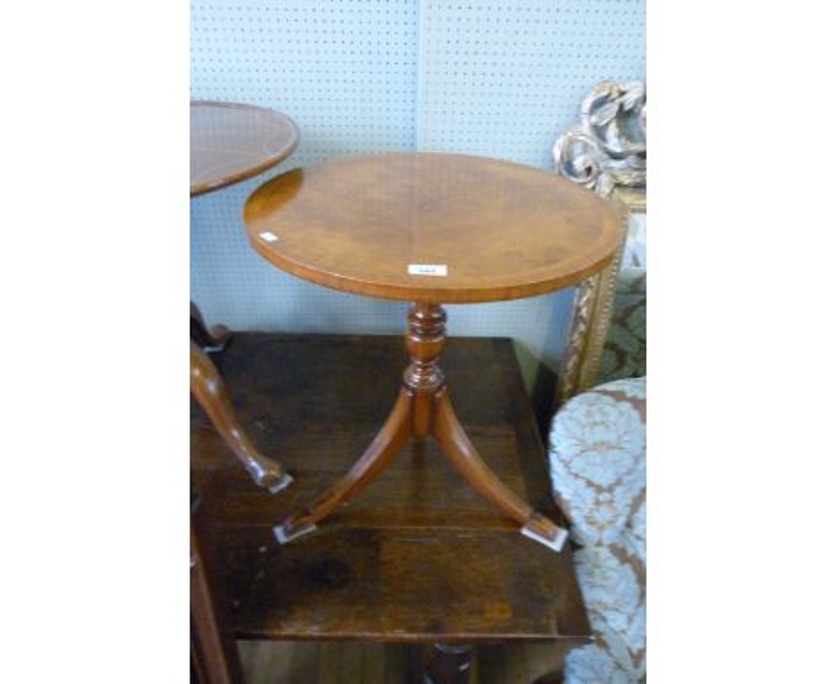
The photo places the gilt carved frame seen at x=615, y=181 at a depth of 1.29 meters.
